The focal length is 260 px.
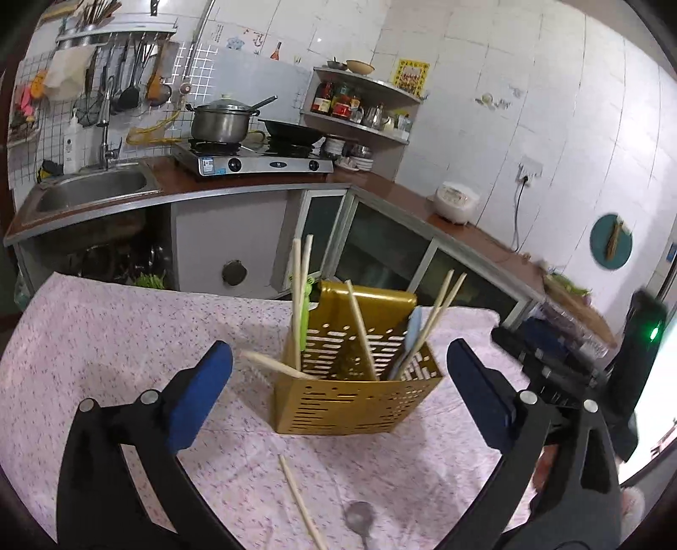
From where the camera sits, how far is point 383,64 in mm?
1528

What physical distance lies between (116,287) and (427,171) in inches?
69.11

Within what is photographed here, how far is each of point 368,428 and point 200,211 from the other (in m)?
0.873

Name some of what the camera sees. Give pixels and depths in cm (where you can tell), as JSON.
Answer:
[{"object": "pale blue spoon", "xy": [409, 343], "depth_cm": 27.0}, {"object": "pot", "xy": [220, 123], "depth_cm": 81.2}, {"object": "sink", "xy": [91, 190]}, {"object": "metal spoon", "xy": [360, 518]}, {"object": "green utensil", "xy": [304, 315], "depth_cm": 24.0}, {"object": "yellow slotted utensil holder", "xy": [350, 401], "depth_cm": 22.6}]

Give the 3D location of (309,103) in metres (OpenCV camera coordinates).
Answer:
(-0.191, -1.104, 1.479)

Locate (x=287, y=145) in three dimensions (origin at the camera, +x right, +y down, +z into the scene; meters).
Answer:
(-0.245, -0.601, 1.144)

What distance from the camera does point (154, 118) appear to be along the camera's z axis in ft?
2.734

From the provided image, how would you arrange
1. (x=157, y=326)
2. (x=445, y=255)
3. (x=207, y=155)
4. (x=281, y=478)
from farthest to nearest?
(x=445, y=255)
(x=207, y=155)
(x=157, y=326)
(x=281, y=478)

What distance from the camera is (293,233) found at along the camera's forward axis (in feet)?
4.083

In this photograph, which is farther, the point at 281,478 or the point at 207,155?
the point at 207,155

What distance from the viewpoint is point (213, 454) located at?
0.671 feet

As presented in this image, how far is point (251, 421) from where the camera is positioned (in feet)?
0.839

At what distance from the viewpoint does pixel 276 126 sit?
1.093 metres

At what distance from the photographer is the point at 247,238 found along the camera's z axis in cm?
111.6

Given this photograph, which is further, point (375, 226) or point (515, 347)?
point (375, 226)

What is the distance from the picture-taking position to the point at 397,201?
1314 mm

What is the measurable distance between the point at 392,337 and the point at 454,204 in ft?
3.769

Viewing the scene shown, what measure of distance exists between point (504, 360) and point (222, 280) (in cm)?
113.1
